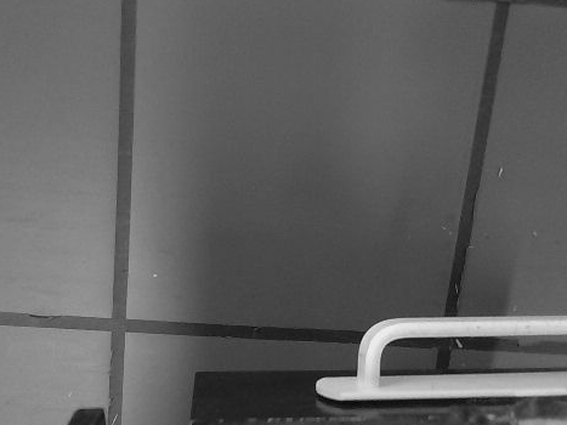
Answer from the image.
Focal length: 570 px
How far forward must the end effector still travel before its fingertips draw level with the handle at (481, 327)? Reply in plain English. 0.11 m more.
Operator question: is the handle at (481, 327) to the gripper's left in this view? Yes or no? no
